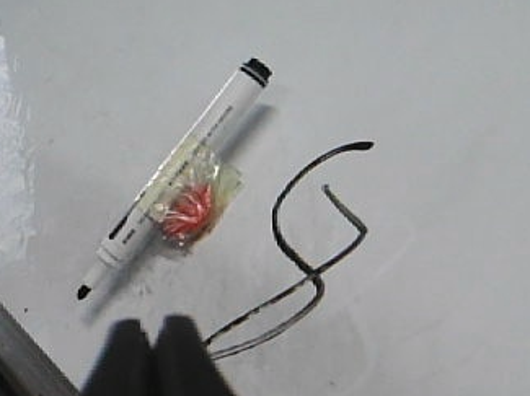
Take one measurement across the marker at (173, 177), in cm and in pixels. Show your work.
Real size ≈ 14.4 cm
Endpoints: (78, 298), (263, 64)
Size in pixels = √((263 - 78)² + (298 - 64)²) = 298 px
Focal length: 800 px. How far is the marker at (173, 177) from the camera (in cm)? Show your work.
Distance = focal length × real size / size in pixels = 800 × 14.4 / 298 = 38.7 cm
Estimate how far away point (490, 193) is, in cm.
28.3
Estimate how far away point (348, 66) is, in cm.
36.4
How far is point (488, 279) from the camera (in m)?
0.266
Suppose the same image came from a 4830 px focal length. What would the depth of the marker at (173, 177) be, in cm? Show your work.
Distance = focal length × real size / size in pixels = 4830 × 14.4 / 298 = 233.4 cm
